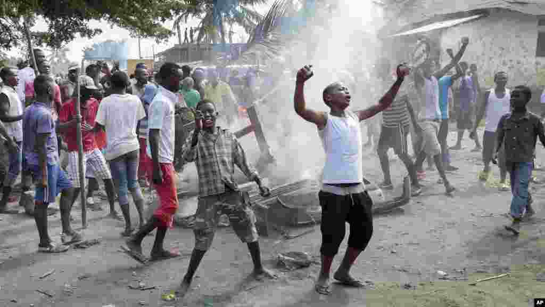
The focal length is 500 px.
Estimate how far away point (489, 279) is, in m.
4.328
